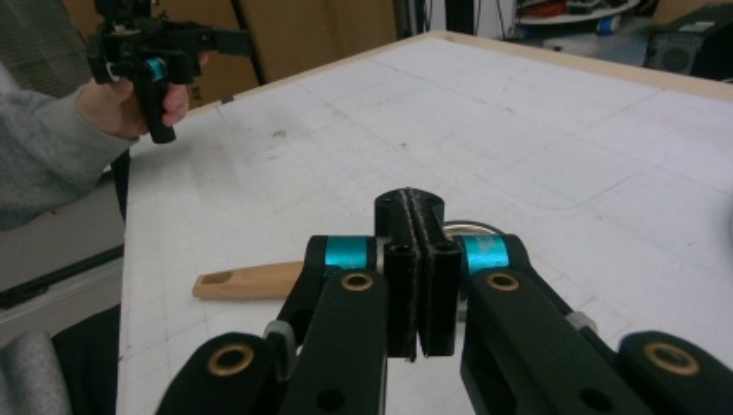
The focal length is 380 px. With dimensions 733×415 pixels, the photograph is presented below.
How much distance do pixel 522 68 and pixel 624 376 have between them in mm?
503

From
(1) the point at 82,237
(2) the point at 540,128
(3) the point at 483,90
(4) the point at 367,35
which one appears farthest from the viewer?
(4) the point at 367,35

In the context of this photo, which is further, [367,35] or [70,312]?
[367,35]

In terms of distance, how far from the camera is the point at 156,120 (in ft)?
1.159

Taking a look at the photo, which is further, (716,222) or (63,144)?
(63,144)

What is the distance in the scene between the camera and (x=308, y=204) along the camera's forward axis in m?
0.316

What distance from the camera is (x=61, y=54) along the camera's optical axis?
1641 millimetres

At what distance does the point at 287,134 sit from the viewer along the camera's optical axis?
0.447 m

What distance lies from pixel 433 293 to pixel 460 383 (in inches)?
4.73

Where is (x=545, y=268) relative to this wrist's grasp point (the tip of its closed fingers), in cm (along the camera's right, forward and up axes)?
(9.4, 10.2, -2.6)

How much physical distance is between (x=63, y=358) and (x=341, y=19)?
1973 mm

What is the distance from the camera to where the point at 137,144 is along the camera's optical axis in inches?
19.84

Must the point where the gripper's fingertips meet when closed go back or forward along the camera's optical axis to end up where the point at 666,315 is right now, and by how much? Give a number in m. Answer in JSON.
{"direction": "forward", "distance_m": 0.065}

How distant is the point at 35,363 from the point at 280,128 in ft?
1.045

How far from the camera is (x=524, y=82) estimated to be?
445 mm

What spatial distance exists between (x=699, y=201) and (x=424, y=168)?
0.187 meters

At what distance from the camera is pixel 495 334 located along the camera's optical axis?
0.194 feet

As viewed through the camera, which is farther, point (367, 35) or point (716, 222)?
point (367, 35)

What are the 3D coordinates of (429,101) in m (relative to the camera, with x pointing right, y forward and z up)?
(0.077, 0.452, 0.129)

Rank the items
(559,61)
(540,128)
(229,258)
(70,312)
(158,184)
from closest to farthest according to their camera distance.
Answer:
(229,258)
(540,128)
(158,184)
(559,61)
(70,312)

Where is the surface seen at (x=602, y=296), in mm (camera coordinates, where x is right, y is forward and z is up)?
(123, 193, -46)

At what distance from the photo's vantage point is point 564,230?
23.5 centimetres

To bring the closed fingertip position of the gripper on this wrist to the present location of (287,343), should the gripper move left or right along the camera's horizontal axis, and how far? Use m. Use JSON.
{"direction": "left", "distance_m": 0.023}

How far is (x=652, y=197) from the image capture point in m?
0.242

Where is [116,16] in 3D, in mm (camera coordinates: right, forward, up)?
(-214, 320, 165)

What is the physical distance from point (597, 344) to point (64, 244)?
2.199 meters

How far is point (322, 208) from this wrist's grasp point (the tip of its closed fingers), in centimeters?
20.2
